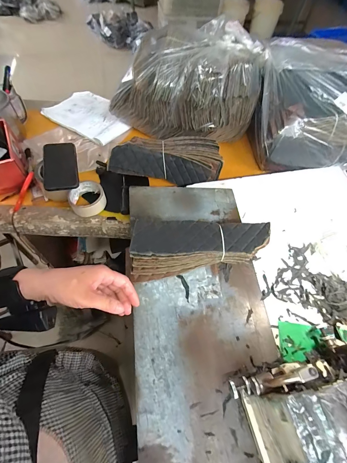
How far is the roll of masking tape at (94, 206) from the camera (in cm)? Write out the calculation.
Opposite edges: (68, 199), (106, 199)
Real size across the line of sight ≈ 9.7 cm
Apparent size = 106 − 68 = 38 px
Focal length ≈ 240 px
Distance from the camera = focal length × real size ÷ apparent size = 240 × 9.7 ÷ 38 = 61.3 cm
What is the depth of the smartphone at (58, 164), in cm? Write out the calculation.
Opposite edges: (60, 143), (60, 190)
Real size across the line of sight ≈ 11.7 cm
Apparent size = 190 − 143 = 47 px
Distance from the camera = focal length × real size ÷ apparent size = 240 × 11.7 ÷ 47 = 59.7 cm
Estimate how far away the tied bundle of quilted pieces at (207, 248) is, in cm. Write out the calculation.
Opposite edges: (129, 245), (266, 245)
Real size across the line of sight ≈ 27.5 cm
Apparent size = 266 − 129 = 137 px
Distance from the camera = focal length × real size ÷ apparent size = 240 × 27.5 ÷ 137 = 48.2 cm
